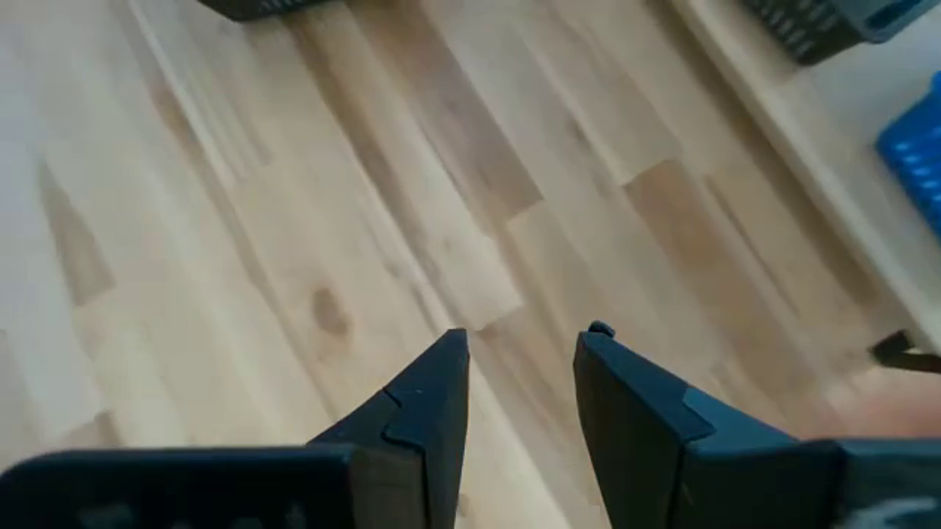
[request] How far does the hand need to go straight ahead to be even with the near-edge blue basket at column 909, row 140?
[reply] 14.3 centimeters ahead.
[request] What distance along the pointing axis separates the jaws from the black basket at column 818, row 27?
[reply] Something like 14.9 centimeters.
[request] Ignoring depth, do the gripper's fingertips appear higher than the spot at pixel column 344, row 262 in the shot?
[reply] No.
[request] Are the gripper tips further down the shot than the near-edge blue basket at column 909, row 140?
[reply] Yes.
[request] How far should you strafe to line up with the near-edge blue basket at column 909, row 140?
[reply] My estimate is 19.9 centimeters to the right.
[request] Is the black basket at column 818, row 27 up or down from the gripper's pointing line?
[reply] Move the gripper up.
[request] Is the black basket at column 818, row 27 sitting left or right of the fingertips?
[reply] Right, no doubt.
